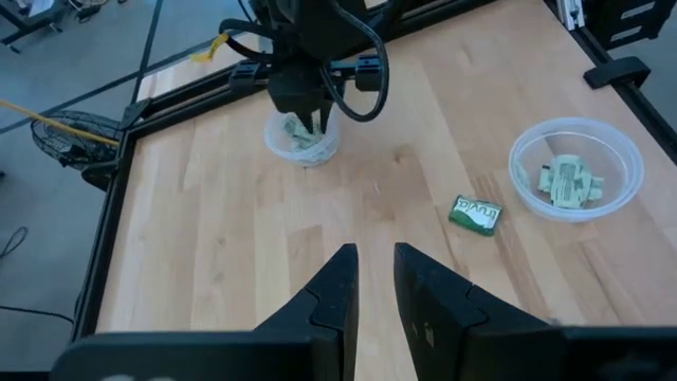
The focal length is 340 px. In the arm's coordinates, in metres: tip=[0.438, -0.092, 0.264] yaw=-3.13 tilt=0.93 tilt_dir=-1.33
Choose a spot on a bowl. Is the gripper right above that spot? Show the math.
Bowl: pixel (553, 144)
Where the gripper would land: (434, 353)
Gap right in the picture ≈ 0.162 m
Gap up in the picture ≈ 0.209 m
Picture right, in the arm's axes = (cos(yaw), sin(yaw)) = (cos(-3.13), sin(-3.13)) = (-1.000, -0.012)
Picture up, in the arm's axes = (-sin(yaw), cos(yaw)) = (0.012, -1.000)
Move = gap right × picture right + gap up × picture up = 0.162 × (-1.000, -0.012) + 0.209 × (0.012, -1.000) = (-0.159, -0.211) m
Goal = tip + move = (0.438, -0.092) + (-0.159, -0.211) = (0.279, -0.303) m
Length of the move = √((-0.159)² + (-0.211)²) = 0.264 m
Lined up (within 0.02 m)? 0.264 ≥ 0.02, so no
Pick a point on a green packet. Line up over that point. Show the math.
Green packet: pixel (476, 215)
Where the gripper would land: (434, 353)
Gap right in the picture ≈ 0.065 m
Gap up in the picture ≈ 0.133 m
Picture right, in the arm's axes = (cos(yaw), sin(yaw)) = (cos(-3.13), sin(-3.13)) = (-1.000, -0.012)
Picture up, in the arm's axes = (-sin(yaw), cos(yaw)) = (0.012, -1.000)
Move = gap right × picture right + gap up × picture up = 0.065 × (-1.000, -0.012) + 0.133 × (0.012, -1.000) = (-0.063, -0.134) m
Goal = tip + move = (0.438, -0.092) + (-0.063, -0.134) = (0.375, -0.226) m
Length of the move = √((-0.063)² + (-0.134)²) = 0.148 m
Lined up before the move (within 0.02 m)? 0.148 ≥ 0.02, so no
